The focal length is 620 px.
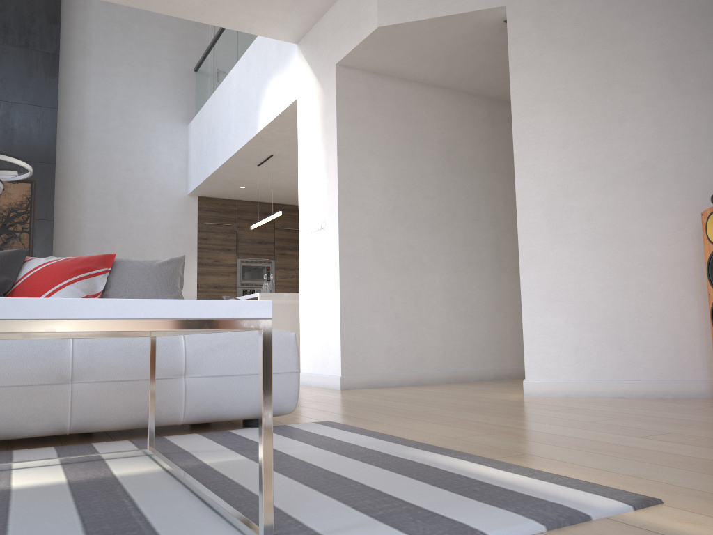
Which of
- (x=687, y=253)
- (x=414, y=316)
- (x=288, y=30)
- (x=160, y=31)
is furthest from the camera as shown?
(x=160, y=31)

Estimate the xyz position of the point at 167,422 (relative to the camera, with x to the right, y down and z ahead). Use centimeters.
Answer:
(-75, 61, 244)

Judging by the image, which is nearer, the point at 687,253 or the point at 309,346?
the point at 687,253

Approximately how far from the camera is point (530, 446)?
2082 mm

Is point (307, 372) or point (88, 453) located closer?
point (88, 453)

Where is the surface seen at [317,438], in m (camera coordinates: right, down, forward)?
(-0.14, 0.63, 2.26)

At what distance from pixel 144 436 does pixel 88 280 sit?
0.90 m

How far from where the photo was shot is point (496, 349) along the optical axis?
527cm

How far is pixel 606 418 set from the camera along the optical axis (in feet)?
8.94

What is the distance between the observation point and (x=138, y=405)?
237 centimetres

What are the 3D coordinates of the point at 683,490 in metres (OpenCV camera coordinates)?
(0.77, 0.53, 1.46)

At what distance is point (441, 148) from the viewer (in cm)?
523

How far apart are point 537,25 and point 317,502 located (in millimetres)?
3524

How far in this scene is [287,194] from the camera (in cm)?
910

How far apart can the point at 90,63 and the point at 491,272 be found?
21.3ft

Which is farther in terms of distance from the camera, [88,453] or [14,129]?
[14,129]

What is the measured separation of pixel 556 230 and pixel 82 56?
7.39m

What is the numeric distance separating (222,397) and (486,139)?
3800mm

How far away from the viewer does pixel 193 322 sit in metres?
1.05

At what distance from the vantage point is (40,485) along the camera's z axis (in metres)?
1.60

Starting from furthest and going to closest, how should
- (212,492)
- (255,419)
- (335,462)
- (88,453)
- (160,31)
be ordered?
1. (160,31)
2. (255,419)
3. (88,453)
4. (335,462)
5. (212,492)

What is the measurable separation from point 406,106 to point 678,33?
81.5 inches

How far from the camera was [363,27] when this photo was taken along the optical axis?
14.6 feet
